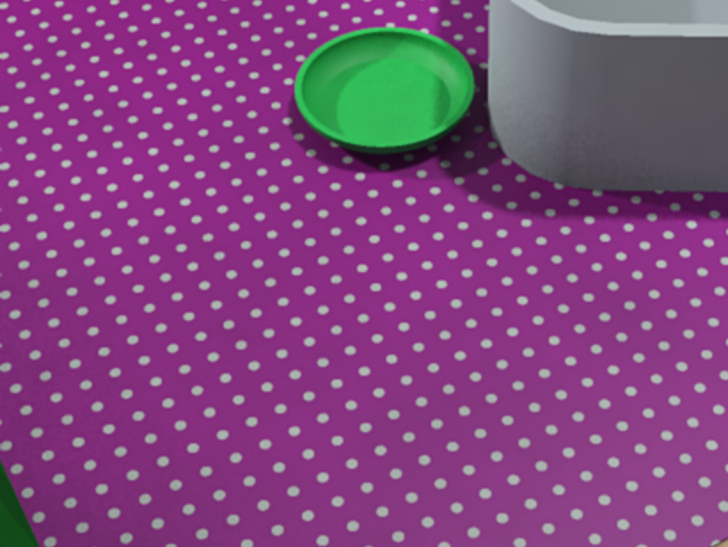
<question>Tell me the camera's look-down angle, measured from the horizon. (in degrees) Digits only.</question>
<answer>48</answer>
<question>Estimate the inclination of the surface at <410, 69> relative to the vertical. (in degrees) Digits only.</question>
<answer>89</answer>
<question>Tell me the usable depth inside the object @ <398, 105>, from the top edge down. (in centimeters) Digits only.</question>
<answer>0.8</answer>
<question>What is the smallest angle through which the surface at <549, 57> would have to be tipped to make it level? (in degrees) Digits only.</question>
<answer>90</answer>
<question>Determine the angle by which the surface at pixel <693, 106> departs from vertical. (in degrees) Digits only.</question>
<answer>0</answer>
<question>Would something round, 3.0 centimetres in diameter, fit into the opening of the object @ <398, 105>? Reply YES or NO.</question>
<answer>YES</answer>
